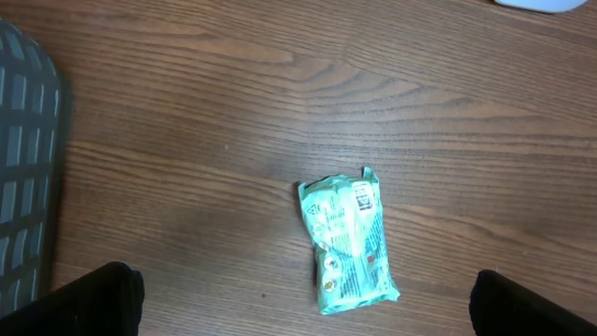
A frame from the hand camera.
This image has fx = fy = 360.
What is the distance between the camera and the spot at column 584, row 174? -> about 14.6 inches
What distance is the spot at column 80, row 33 from the camera at? -> about 12.6 inches
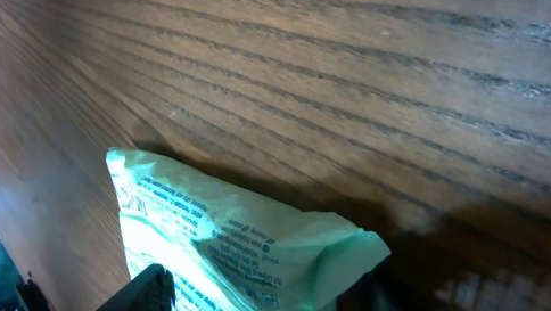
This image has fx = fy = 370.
What is the distance between the camera and the spot at column 521, row 139? -> about 2.6 inches
What distance is the spot at column 136, row 86 from the camera at? -> about 5.9 inches
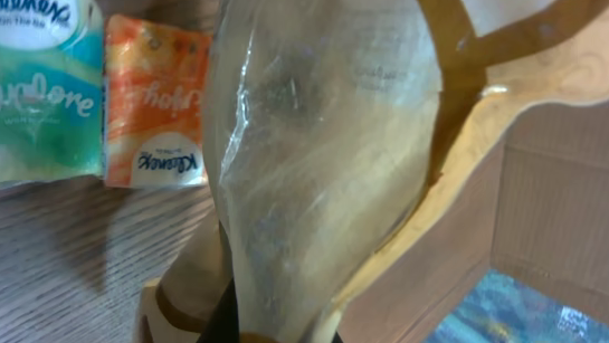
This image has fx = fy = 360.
What is the distance between the camera and the spot at column 153, row 40? -> about 6.2 inches
What distance is the spot at column 143, row 41 from the camera at? -> about 6.1 inches
